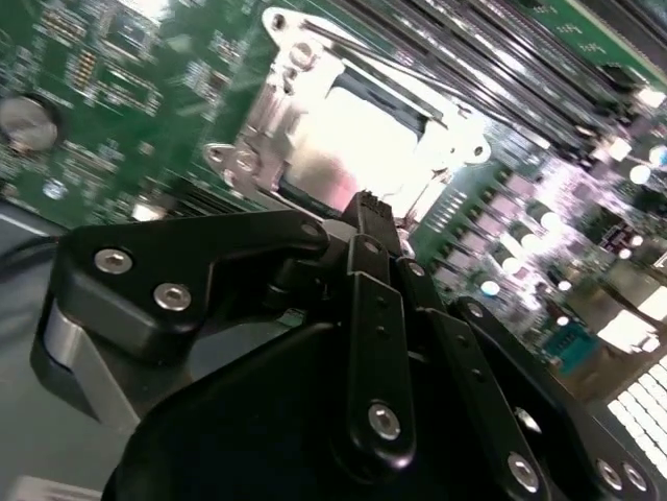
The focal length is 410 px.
Prompt: How far away from the viewer does the lowered cpu cover near column 274, row 139 sit? Round it. Use a full sentence.
Response: In camera coordinates, the lowered cpu cover near column 274, row 139 has a depth of 6 inches.

Prompt: pixel column 262, row 167 or pixel column 357, row 440 nearer to camera
Use a full sentence.
Response: Of pixel column 262, row 167 and pixel column 357, row 440, the one in front from the camera's view is pixel column 357, row 440.

Prompt: Please report the distance between the lens and pixel column 595, row 153. Round it. Use a full sentence.
Response: Judging by eye, pixel column 595, row 153 is 6 inches from the camera.

Prompt: Camera-to-pixel column 52, row 196 range? Round it. Use a full sentence.
Response: Relative to the camera, pixel column 52, row 196 sits at a depth of 7 inches.

Prompt: depth from camera for pixel column 547, row 157
Round it. Use a full sentence.
Response: The distance between the camera and pixel column 547, row 157 comes out to 7 inches.

